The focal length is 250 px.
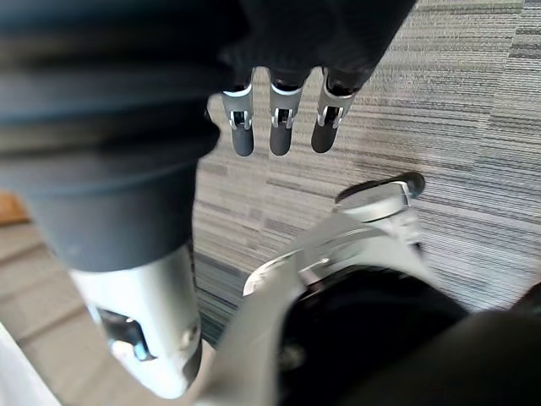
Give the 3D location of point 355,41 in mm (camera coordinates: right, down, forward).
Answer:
(23, -43, 64)

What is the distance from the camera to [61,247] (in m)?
0.06

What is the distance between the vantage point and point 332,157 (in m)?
0.63

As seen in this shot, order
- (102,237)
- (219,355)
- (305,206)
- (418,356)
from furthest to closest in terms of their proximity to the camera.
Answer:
(305,206) → (219,355) → (418,356) → (102,237)

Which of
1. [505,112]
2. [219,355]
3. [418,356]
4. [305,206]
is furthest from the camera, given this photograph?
[305,206]

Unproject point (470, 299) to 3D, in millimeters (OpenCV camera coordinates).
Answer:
(454, 191, 558)

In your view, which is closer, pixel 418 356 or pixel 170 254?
pixel 170 254

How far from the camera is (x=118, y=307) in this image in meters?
0.07

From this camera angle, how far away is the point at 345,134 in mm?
602

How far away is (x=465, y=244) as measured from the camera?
54.7 centimetres

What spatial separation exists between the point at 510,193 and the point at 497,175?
44mm

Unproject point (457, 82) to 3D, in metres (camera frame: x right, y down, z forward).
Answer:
(0.372, -0.250, 0.486)

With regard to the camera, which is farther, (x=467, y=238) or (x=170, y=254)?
(x=467, y=238)

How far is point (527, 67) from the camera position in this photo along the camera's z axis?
17.19 inches

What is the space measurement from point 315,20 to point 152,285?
76 mm

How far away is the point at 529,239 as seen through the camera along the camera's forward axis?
0.50 metres

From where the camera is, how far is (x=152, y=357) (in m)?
0.08

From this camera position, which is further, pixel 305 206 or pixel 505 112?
pixel 305 206

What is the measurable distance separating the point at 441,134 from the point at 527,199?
0.667 feet

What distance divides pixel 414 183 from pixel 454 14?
0.31m

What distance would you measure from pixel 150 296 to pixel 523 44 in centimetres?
68.0

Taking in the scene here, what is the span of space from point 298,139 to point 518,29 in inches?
17.38

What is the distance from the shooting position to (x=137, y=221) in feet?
0.20
